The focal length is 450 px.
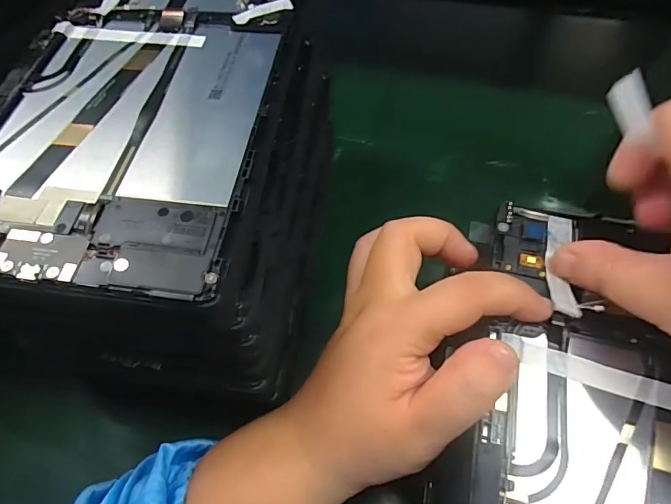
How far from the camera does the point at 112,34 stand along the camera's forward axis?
0.26 m

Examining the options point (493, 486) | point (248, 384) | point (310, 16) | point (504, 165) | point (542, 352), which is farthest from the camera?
point (310, 16)

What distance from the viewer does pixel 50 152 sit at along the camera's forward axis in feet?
0.67

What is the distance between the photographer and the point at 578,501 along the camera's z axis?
0.17 metres

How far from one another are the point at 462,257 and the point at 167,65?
0.19 metres

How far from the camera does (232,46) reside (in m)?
0.25

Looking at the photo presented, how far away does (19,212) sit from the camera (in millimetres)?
180

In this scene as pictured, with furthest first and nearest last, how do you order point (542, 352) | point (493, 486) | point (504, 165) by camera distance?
point (504, 165), point (542, 352), point (493, 486)

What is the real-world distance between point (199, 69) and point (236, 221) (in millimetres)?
107

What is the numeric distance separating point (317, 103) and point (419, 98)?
0.849ft

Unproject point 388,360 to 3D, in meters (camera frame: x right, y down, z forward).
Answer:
(0.020, 0.043, 0.183)

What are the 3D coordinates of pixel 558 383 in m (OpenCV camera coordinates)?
(0.086, 0.051, 0.187)

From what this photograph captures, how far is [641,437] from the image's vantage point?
0.18 meters

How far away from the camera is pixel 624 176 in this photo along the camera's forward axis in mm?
192

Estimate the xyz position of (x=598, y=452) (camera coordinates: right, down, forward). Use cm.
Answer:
(9.5, 7.3, 17.5)

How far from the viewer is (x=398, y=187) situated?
406 mm

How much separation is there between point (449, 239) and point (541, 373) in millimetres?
66

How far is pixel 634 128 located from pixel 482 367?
0.11 m

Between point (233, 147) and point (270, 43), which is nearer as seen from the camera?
point (233, 147)

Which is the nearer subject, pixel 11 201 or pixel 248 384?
pixel 11 201

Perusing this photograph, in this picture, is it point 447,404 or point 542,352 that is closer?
point 447,404

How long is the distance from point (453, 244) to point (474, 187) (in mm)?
207

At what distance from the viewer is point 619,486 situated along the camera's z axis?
6.70 inches
